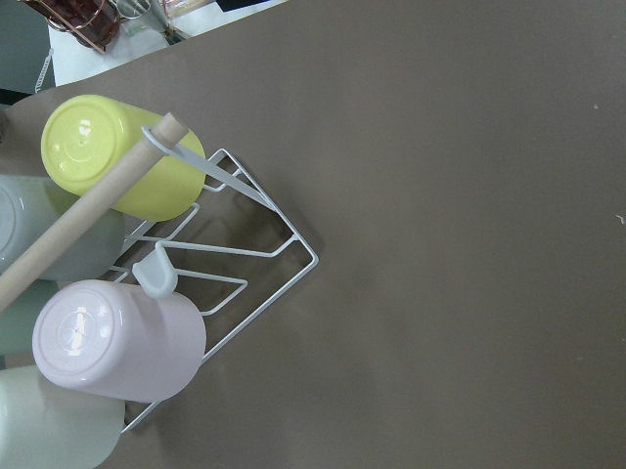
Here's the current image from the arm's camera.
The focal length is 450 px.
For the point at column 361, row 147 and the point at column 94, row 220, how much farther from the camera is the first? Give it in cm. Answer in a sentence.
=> That's about 14.5cm.
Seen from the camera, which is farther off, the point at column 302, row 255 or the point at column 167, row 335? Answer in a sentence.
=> That would be the point at column 302, row 255.
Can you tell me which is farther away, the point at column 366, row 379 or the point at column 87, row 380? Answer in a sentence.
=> The point at column 366, row 379 is more distant.
